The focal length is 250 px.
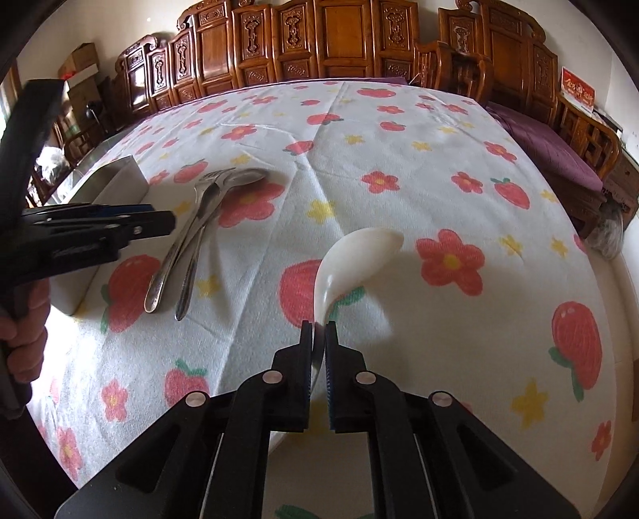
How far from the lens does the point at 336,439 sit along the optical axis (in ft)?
0.336

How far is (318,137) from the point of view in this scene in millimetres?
271

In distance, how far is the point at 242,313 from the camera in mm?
148

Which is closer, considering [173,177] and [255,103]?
[173,177]

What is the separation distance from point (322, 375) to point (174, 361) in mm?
96

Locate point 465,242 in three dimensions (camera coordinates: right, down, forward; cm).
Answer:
(11.3, -2.1, 16.4)

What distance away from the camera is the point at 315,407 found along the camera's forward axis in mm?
113

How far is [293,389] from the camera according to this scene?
0.077 meters

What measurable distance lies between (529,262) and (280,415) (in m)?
0.209

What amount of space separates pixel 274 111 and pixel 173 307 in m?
0.356

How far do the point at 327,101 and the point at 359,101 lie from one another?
5.6cm

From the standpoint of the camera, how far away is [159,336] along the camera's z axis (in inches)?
5.60

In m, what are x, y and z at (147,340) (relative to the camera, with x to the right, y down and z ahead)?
(-0.123, 0.051, 0.141)

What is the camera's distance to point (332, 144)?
25.8 centimetres

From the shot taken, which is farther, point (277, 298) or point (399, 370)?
point (277, 298)

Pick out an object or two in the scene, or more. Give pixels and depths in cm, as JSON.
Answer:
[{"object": "white ladle-shaped spoon", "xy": [356, 256], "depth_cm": 13.3}]

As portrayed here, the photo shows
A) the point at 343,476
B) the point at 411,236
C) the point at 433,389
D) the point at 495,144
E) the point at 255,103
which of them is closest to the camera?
the point at 343,476

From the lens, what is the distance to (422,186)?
203 millimetres
